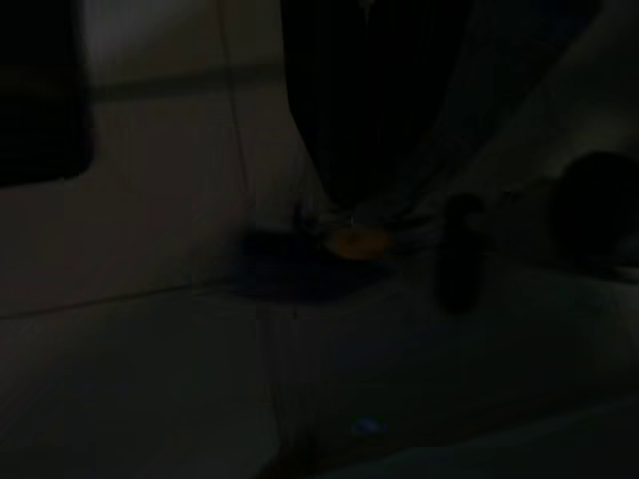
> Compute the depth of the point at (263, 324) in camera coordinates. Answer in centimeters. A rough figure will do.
It's roughly 58 cm from the lens.
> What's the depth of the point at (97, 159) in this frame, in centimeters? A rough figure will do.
It's about 61 cm away.
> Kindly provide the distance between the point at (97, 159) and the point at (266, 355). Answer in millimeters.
Looks like 401 mm.
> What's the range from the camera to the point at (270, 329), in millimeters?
The point at (270, 329) sits about 575 mm away.
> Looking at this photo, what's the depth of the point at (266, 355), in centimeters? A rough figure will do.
I'd estimate 58 cm.
